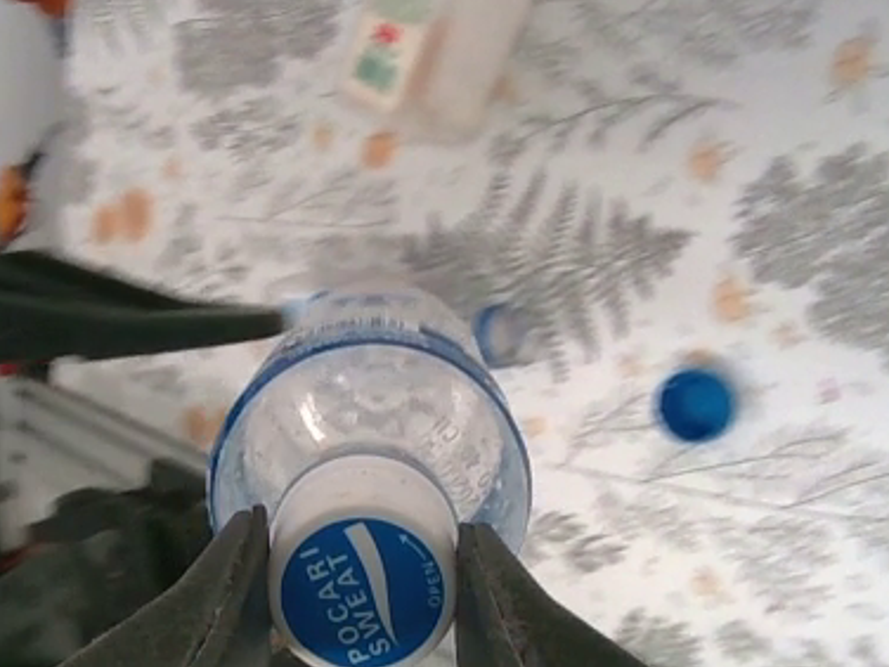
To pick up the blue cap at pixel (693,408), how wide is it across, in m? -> It measures about 0.031 m.
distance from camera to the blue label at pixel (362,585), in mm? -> About 110 mm from the camera.
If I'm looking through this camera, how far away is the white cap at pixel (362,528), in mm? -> Maybe 131 mm.
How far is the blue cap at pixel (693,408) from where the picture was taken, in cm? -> The depth is 39.0 cm.
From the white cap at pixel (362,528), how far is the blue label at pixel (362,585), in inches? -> About 0.8 in, straight-line.
